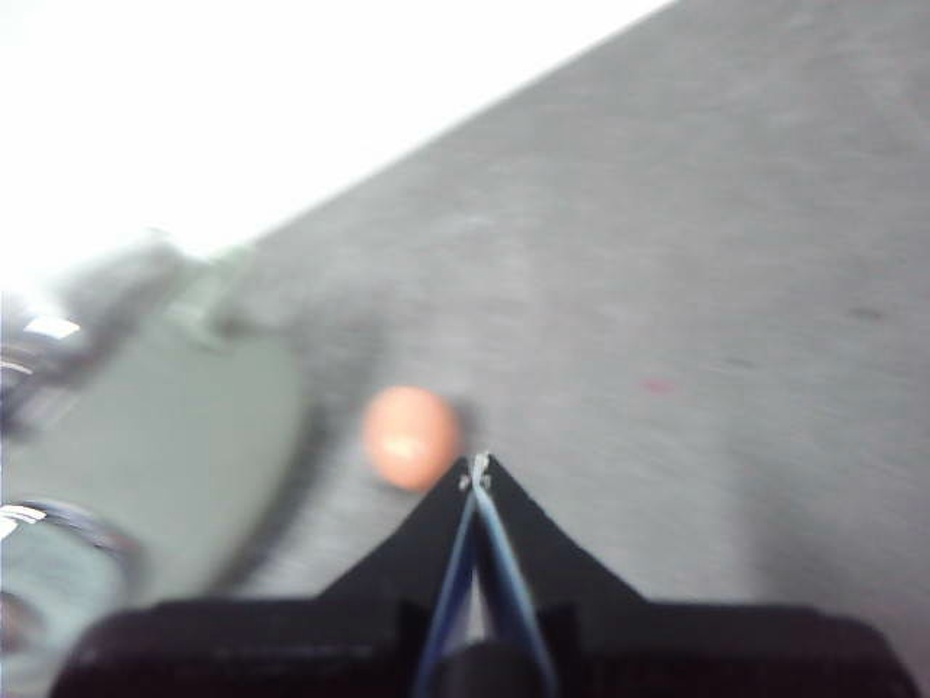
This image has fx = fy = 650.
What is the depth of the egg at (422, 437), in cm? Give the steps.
Physical span ≈ 4.8 cm
Opposite edges: (364, 437), (459, 437)
Span in pixels = 459 - 364 = 95 px
Distance from the camera = focal length * physical span / span in pixels = 650 * 4.8 / 95 = 32.8 cm
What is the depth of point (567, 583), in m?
0.083
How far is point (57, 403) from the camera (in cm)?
27.7
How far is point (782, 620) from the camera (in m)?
0.057
